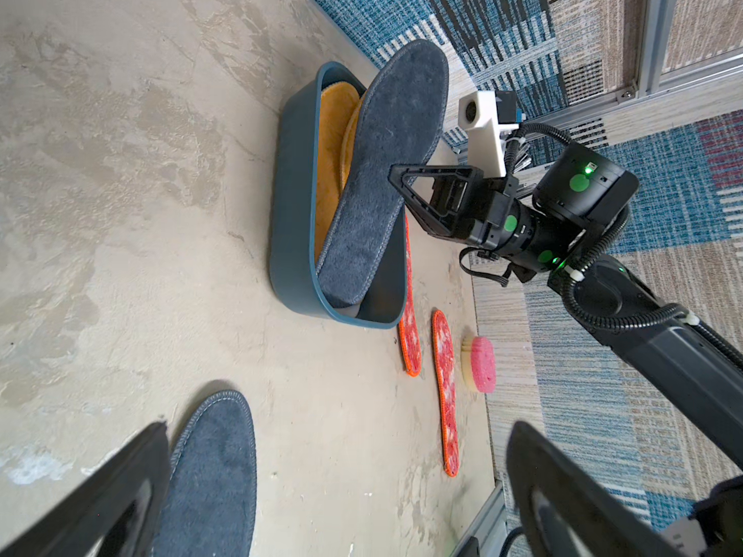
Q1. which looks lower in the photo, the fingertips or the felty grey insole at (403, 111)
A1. The fingertips.

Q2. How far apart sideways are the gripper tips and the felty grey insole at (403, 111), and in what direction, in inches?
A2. 2.4 inches to the right.

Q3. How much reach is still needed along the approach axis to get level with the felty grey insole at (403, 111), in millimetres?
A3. 297 millimetres.

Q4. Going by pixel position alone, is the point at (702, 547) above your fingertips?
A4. No.

